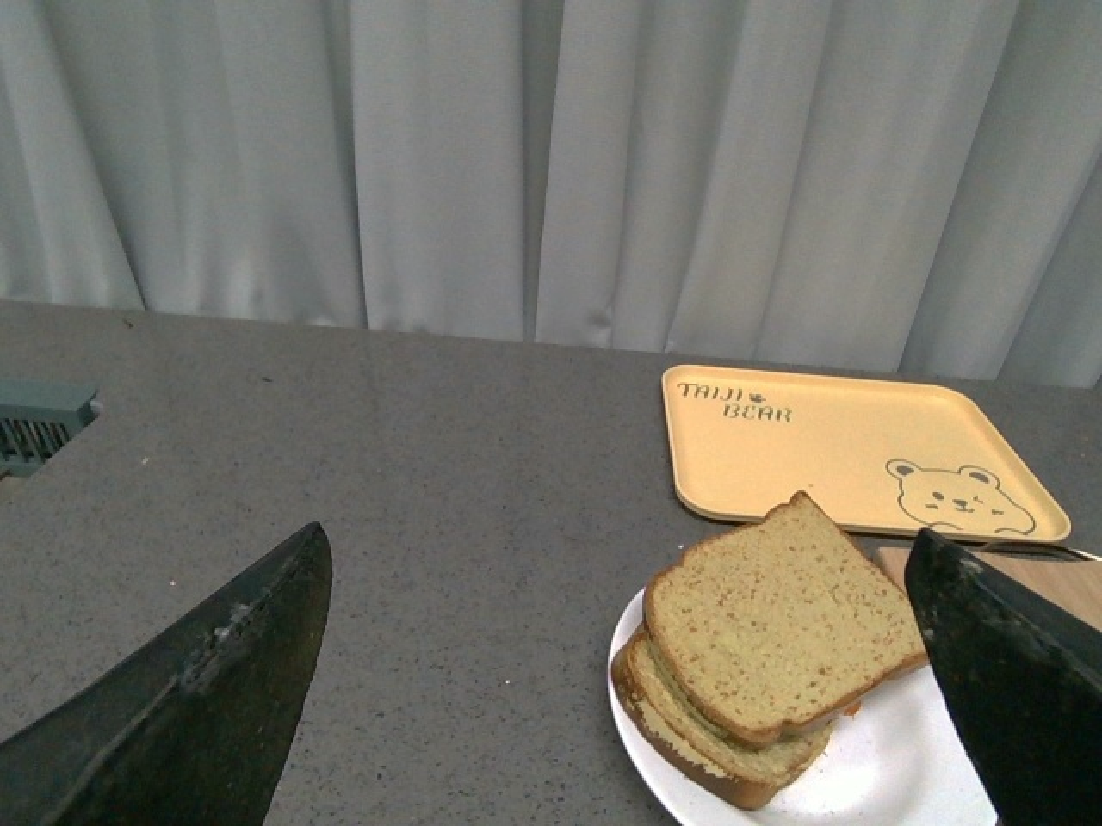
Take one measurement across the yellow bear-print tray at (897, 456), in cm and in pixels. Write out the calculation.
Physical span ≈ 31.6 cm
Edges: (670, 439), (1029, 469)
Apparent span = √((1029 - 670)² + (469 - 439)²) = 360 px
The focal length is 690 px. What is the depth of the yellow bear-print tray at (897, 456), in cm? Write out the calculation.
Depth = focal length · physical span / apparent span = 690 · 31.6 / 360 = 60.6 cm
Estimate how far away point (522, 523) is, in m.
0.514
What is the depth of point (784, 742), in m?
0.343
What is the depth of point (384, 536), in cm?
49.5
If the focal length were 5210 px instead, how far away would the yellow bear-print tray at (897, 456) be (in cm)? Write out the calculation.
Depth = focal length · physical span / apparent span = 5210 · 31.6 / 360 = 457.3 cm
